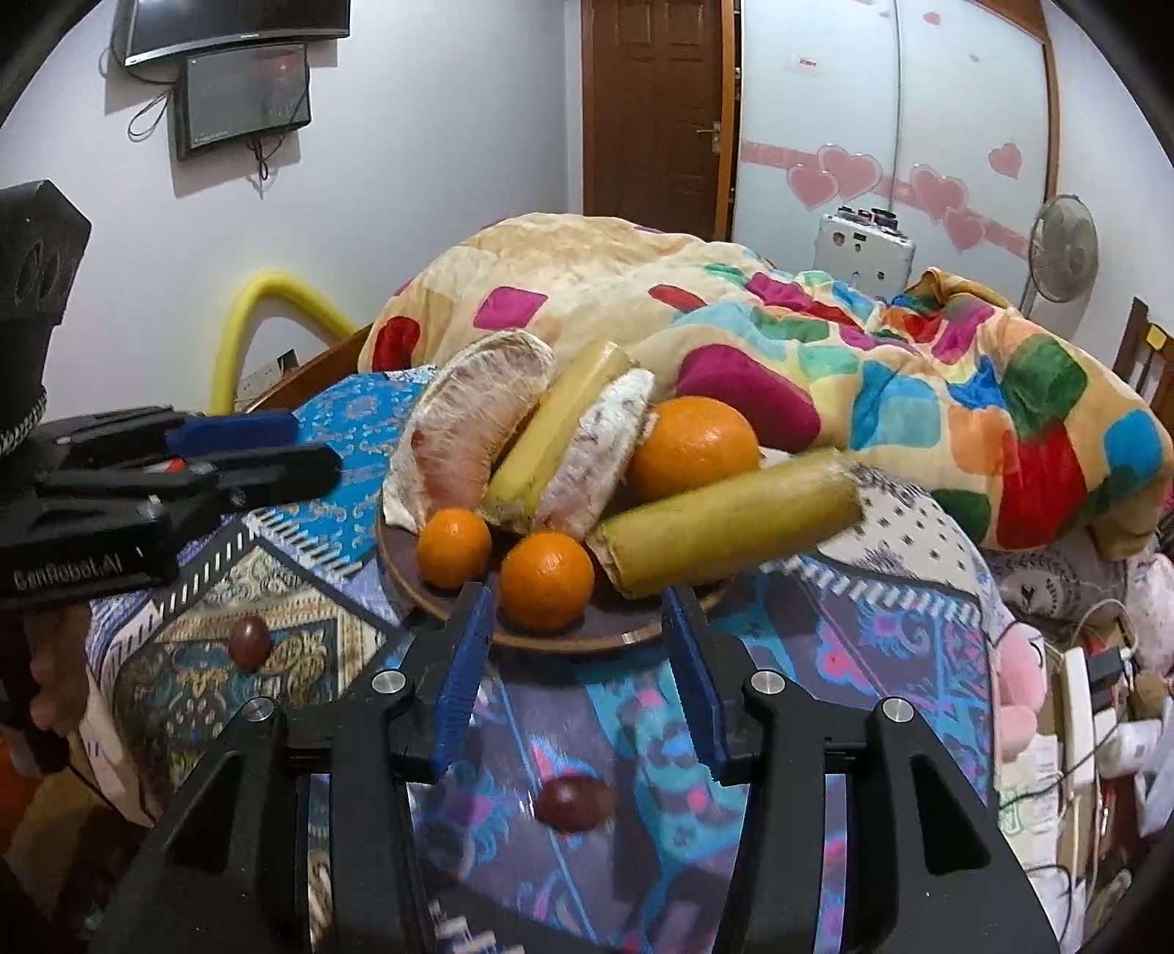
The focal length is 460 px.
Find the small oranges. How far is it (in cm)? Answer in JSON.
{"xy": [453, 547], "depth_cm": 17.4}
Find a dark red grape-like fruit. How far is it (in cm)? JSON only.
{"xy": [248, 639], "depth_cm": 15.6}
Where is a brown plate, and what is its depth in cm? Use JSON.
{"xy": [588, 637], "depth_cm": 15.8}
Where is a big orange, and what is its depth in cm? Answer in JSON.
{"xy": [694, 448], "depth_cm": 19.1}
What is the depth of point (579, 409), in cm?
20.7
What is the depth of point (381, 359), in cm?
66.7
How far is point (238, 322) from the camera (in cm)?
90.3
